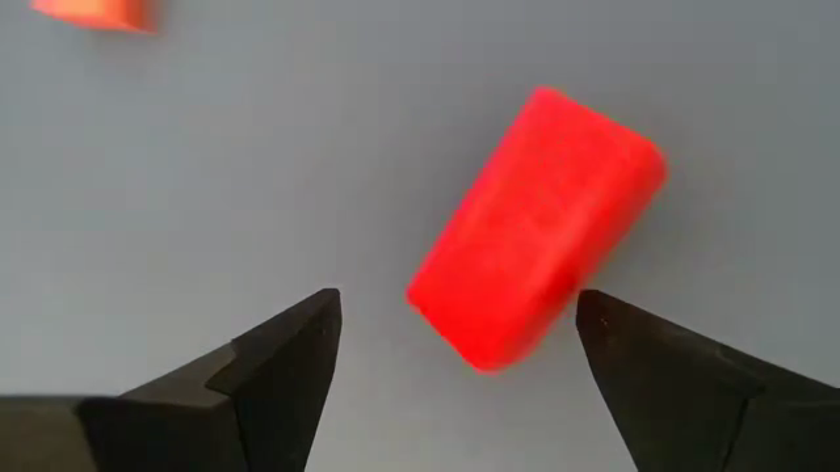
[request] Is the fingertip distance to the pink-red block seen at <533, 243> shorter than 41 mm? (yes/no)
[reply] yes
